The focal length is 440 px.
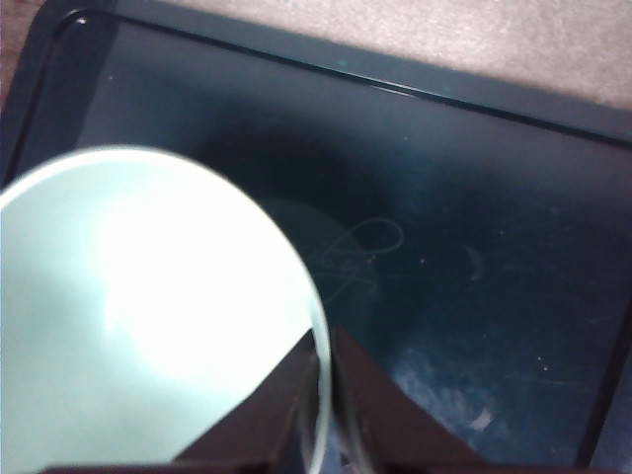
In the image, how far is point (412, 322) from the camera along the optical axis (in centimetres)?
15.6

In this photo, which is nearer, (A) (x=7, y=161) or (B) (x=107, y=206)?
(B) (x=107, y=206)

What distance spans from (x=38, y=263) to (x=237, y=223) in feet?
0.220

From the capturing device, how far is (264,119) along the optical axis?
0.173 meters

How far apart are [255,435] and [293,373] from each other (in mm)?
22

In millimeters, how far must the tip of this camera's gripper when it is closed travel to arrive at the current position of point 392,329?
42

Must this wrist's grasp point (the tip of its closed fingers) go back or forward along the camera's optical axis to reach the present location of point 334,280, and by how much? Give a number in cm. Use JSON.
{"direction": "forward", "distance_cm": 4.0}

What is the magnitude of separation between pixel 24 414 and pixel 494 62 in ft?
0.646

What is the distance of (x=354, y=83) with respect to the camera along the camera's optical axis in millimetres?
166

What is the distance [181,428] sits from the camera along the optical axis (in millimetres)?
161

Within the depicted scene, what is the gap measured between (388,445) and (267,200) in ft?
0.380

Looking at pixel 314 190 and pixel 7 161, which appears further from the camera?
pixel 7 161

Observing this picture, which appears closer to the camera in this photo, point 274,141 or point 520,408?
point 520,408

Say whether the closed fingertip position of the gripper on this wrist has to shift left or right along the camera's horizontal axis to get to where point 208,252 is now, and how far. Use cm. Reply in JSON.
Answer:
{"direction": "left", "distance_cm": 4.4}

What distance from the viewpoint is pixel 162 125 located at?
18.3cm

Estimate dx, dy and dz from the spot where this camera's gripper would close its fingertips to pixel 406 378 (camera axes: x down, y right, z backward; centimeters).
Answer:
(2.0, 2.8, -3.2)

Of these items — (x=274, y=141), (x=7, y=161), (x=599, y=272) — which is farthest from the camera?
(x=7, y=161)

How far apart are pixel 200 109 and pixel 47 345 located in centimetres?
10.3

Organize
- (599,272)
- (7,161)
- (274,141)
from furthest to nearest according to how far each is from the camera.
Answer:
1. (7,161)
2. (274,141)
3. (599,272)

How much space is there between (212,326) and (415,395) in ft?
0.256

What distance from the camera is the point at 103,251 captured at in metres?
0.161

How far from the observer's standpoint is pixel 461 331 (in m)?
0.153

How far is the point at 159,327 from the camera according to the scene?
17.1 centimetres

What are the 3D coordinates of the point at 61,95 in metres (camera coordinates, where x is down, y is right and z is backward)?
(-0.061, -0.114, -0.195)

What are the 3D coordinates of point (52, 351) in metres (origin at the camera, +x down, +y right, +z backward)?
(0.040, -0.095, -0.156)

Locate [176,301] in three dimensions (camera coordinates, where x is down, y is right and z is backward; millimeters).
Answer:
(25, -57, -171)

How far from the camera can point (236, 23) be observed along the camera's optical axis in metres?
0.176
